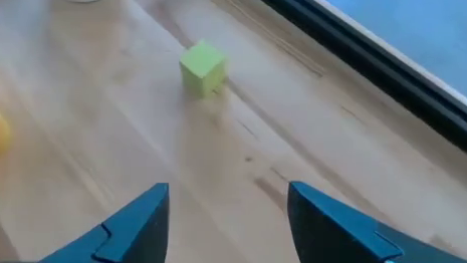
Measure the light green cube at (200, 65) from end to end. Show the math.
Actual size ≈ 4.3 cm
Endpoints: (186, 51), (220, 86)
Size in pixels = √((220 - 186)² + (86 - 51)²) = 49 px
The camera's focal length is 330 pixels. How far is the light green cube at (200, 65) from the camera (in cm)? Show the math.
Distance = focal length × actual size / size in pixels = 330 × 4.3 / 49 = 29.0 cm
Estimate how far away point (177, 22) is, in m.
0.34
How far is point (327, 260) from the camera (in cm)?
7.9
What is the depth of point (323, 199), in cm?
9.0
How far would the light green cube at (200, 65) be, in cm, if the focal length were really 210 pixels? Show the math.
Distance = focal length × actual size / size in pixels = 210 × 4.3 / 49 = 18.4 cm
